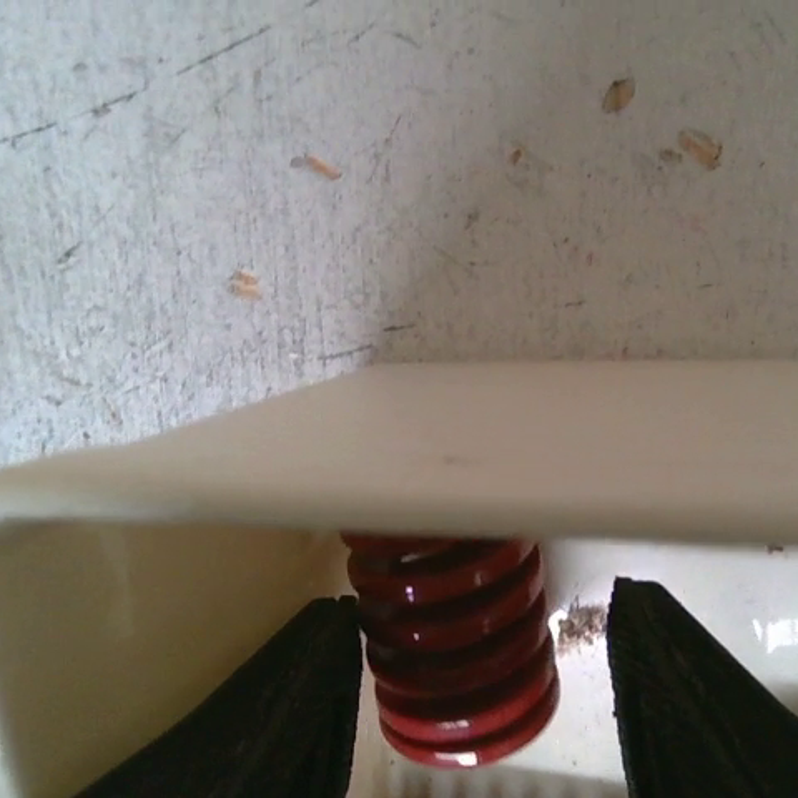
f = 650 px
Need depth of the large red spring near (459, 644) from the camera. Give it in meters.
0.084 meters.
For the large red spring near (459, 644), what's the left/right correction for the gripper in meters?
0.002 meters to the left.
